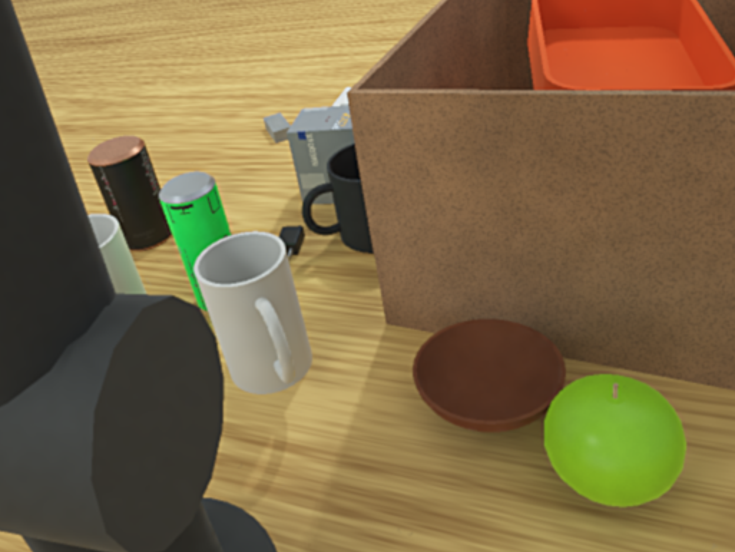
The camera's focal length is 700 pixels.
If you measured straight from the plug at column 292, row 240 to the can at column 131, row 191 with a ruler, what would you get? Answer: 19.0 cm
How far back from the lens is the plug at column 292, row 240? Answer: 73.2 cm
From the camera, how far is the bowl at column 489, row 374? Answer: 55.8 cm
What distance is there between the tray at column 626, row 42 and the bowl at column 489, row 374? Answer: 33.2 cm
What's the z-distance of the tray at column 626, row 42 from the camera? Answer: 65.0 cm
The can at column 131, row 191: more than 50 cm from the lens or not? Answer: yes
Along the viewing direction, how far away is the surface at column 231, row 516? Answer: 44.4 cm
